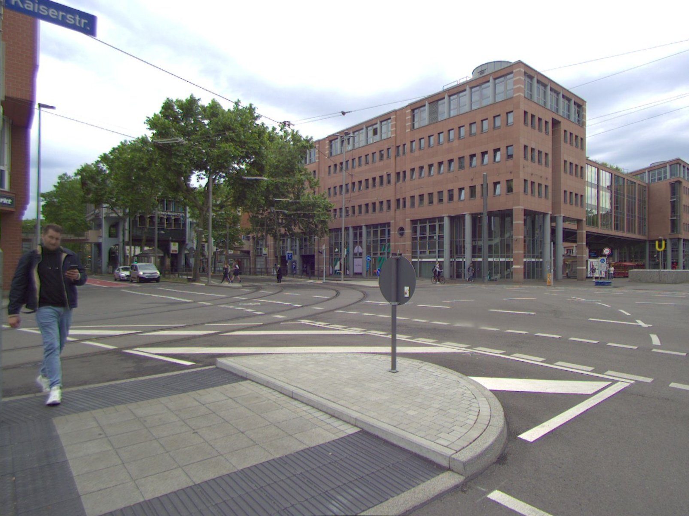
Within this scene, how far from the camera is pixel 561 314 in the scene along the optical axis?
38.9ft

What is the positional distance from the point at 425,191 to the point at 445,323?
3985 cm

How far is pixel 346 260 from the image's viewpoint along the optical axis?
60.8 metres

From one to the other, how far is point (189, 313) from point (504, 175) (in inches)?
1403

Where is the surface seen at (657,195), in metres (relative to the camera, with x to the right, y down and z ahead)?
(57.37, -10.95, 75.68)

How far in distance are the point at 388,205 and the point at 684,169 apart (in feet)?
211

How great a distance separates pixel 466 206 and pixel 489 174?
389 centimetres

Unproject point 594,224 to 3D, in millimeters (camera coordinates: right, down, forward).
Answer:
(38669, -5031, 64055)

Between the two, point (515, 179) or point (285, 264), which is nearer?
point (515, 179)

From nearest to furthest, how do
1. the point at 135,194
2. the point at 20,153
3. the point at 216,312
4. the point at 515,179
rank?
the point at 216,312 < the point at 20,153 < the point at 515,179 < the point at 135,194

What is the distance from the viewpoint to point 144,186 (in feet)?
192

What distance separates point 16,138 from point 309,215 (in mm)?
33181

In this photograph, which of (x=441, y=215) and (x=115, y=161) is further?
(x=115, y=161)

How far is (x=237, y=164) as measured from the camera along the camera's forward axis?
41.6 metres

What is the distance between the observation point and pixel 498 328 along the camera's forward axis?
8.97 m

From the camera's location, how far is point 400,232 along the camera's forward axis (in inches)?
2020

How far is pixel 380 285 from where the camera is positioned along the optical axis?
5376 mm

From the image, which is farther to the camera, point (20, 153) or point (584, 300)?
point (20, 153)

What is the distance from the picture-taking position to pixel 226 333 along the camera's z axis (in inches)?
342

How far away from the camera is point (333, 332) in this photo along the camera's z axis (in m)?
8.53

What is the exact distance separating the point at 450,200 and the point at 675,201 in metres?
55.9

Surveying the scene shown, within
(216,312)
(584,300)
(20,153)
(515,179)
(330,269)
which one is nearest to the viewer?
(216,312)

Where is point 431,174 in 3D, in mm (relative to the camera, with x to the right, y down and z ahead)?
(9790, -8974, 47321)
